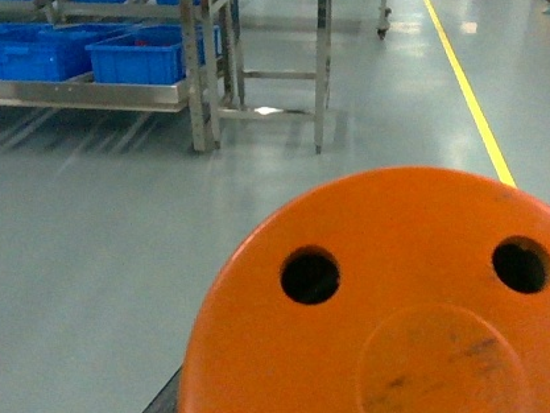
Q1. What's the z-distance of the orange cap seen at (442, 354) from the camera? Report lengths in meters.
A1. I'd say 0.072 m.

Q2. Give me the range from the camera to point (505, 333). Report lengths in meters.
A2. Point (505, 333) sits about 0.073 m away.

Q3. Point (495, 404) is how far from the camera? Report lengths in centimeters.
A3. Roughly 6.8 cm from the viewpoint.

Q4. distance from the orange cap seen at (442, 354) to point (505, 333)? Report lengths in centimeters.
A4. My estimate is 1.0 cm.

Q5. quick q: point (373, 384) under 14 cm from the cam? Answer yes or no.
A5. Yes.

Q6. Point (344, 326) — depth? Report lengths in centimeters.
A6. The depth is 7.6 cm.

